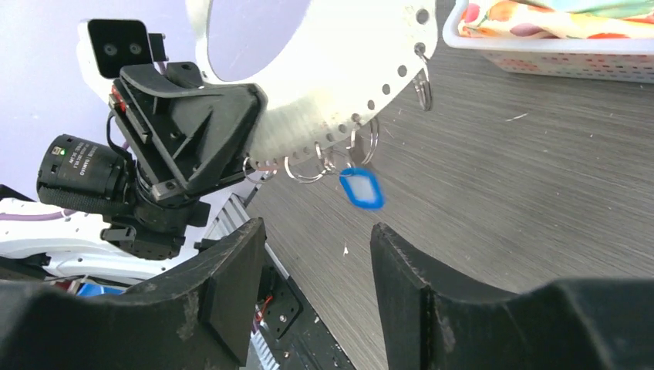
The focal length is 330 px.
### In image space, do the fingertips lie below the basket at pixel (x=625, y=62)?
yes

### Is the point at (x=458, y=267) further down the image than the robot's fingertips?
yes

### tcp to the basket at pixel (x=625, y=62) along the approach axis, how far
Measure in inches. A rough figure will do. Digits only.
8

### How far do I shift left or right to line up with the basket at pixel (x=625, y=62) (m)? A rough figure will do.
right by 0.28

